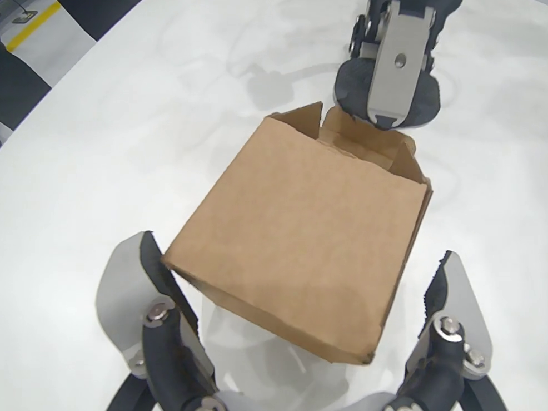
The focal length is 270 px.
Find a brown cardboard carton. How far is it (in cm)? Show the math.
Pixel: (300, 239)
Endpoints: (221, 176), (403, 266)
Span in the image = √((403 - 221)² + (266 - 176)²) = 203 px
Physical span ≈ 7.7 cm
Distance = focal length × physical span / span in the image = 270 × 7.7 / 203 = 10.2 cm
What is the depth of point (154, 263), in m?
0.09
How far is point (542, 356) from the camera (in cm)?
16.5
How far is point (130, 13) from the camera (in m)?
0.28
